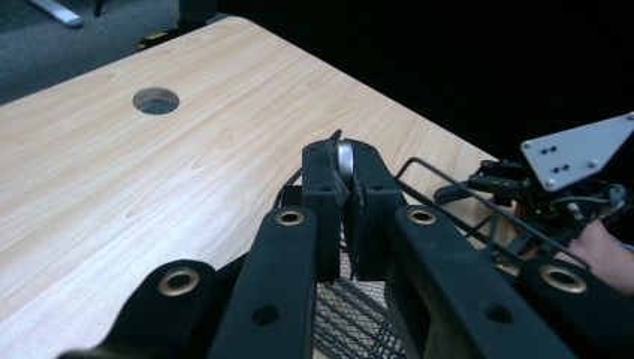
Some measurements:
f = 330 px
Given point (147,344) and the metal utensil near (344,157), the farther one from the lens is the metal utensil near (344,157).
